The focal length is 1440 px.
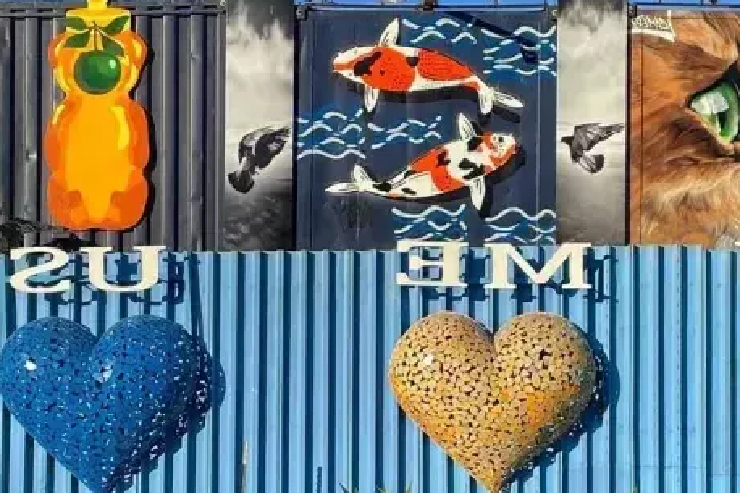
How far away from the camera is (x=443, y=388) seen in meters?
12.4

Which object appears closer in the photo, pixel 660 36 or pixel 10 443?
pixel 10 443

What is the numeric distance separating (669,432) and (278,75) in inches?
291

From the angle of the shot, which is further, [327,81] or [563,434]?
[327,81]

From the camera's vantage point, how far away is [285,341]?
513 inches

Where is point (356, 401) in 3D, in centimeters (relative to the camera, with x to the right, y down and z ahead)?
(-12, 139, 1290)

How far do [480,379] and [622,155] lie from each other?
5672 mm

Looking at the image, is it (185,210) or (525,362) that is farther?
(185,210)

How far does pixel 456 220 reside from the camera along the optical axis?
57.1 feet

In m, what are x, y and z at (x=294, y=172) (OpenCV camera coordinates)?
(-0.90, -0.90, 17.63)

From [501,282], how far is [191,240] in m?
6.26

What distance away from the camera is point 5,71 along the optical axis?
18.6 meters

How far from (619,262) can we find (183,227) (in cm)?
697

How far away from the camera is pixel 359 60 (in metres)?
17.6

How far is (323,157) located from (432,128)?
53.7 inches

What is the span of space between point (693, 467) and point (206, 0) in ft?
29.2

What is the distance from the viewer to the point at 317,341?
13.0 meters

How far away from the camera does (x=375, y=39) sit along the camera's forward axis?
17618 millimetres

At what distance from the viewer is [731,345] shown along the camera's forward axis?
41.2 ft

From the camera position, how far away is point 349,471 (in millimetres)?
12856

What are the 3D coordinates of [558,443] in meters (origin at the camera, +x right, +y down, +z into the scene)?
(1.66, 1.74, 12.58)
